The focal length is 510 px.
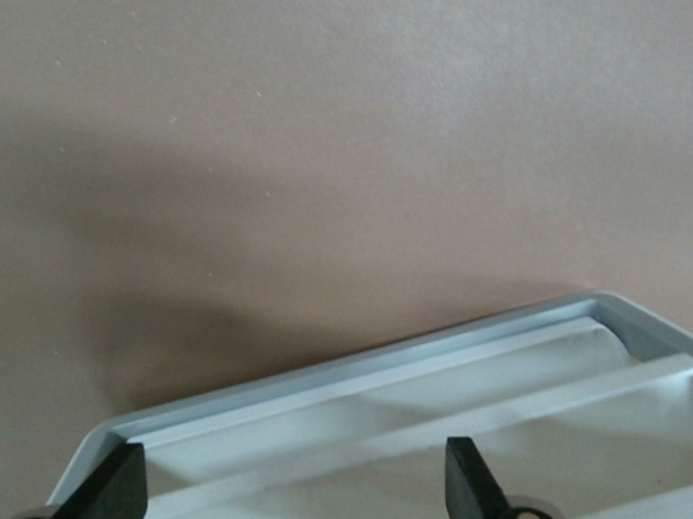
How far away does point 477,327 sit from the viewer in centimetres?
26.1

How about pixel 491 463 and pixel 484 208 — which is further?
pixel 484 208

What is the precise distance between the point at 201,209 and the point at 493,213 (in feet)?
0.468

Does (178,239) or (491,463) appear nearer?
(491,463)

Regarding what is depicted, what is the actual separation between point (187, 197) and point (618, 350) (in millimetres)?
213

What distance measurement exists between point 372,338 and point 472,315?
55mm

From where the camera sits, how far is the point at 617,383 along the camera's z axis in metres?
0.188

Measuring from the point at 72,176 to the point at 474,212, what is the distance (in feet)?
0.624

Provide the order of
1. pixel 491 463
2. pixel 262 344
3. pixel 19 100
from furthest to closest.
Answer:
1. pixel 262 344
2. pixel 19 100
3. pixel 491 463

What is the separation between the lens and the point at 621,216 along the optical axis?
10.38 inches

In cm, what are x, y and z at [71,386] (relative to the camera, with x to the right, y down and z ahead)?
(-14.5, 6.7, 26.2)

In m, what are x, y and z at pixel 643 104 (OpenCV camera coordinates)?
(0.142, -0.074, 0.246)

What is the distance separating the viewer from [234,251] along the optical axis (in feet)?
0.812

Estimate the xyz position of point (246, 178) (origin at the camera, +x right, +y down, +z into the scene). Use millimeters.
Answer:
(-47, -38, 237)

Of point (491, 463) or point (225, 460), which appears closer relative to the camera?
point (491, 463)

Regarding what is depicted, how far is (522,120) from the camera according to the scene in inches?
9.53

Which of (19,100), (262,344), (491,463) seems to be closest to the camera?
(491,463)

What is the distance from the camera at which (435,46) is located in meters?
0.227

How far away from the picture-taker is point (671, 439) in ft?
0.623

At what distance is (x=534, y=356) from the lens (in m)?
0.246

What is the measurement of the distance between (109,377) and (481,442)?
19.0 centimetres

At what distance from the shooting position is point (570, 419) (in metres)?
0.184

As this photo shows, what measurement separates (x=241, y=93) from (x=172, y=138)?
0.037 meters
